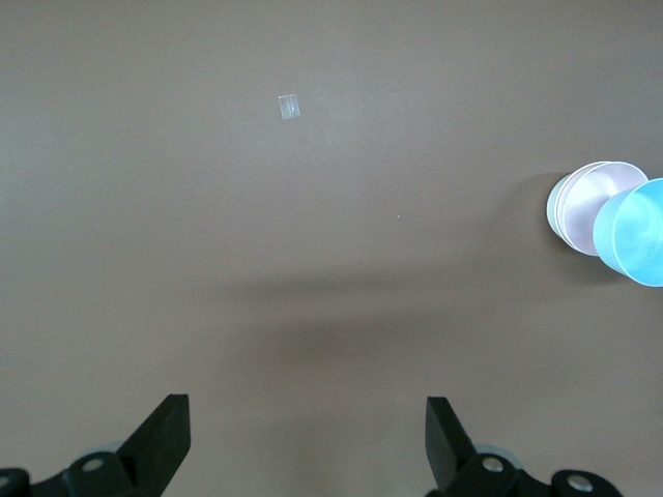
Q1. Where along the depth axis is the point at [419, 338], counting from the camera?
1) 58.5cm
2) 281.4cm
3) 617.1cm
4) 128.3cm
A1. 1

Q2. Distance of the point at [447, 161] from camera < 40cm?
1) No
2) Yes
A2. 1

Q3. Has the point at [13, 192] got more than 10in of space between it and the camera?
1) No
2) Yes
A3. 2

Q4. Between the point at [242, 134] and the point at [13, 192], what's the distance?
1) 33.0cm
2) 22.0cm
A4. 1

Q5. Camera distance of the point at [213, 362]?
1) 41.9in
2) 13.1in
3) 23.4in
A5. 3

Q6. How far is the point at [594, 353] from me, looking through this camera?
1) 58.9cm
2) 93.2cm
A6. 1

